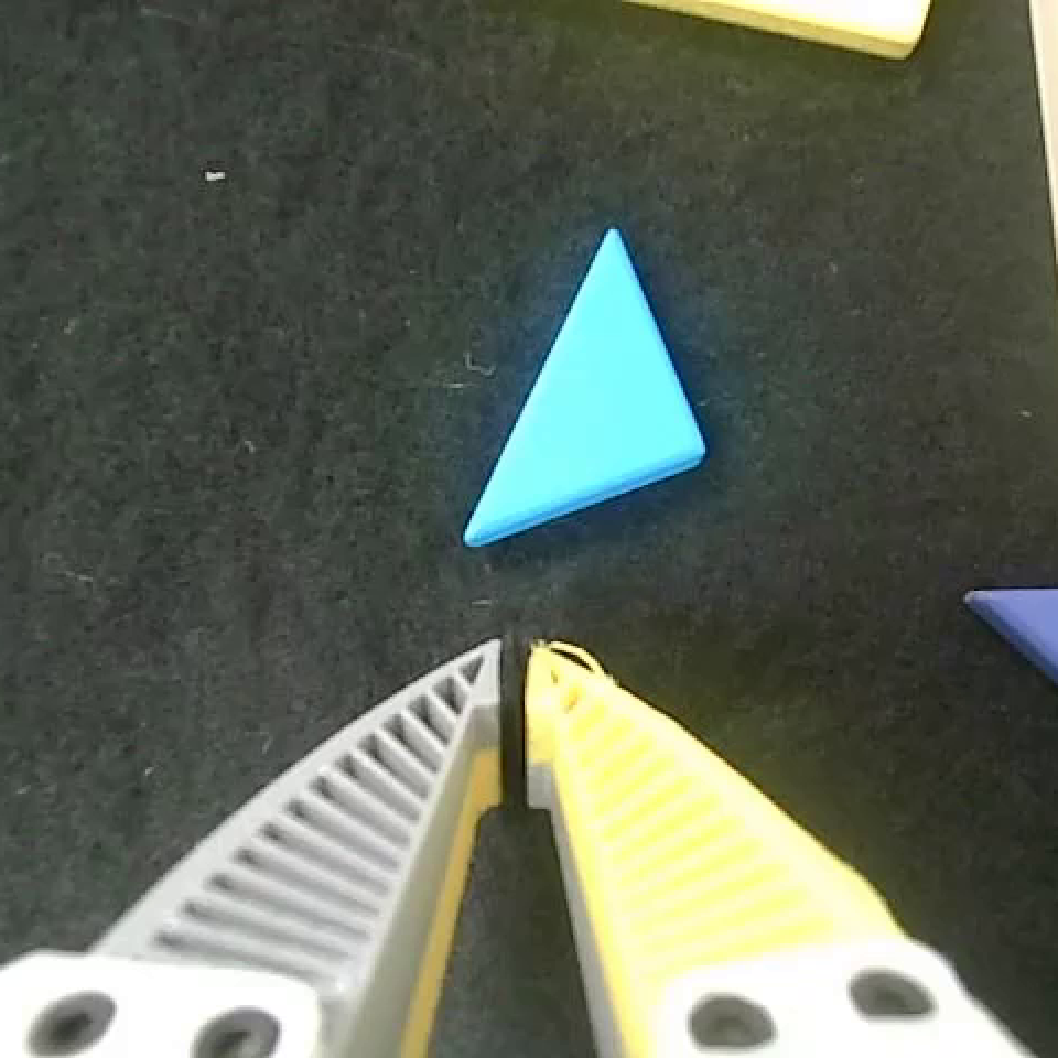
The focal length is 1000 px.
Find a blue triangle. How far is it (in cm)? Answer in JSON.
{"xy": [594, 408], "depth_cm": 13.2}
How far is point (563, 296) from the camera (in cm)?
14.1
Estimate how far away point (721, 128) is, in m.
0.14
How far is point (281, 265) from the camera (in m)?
0.14
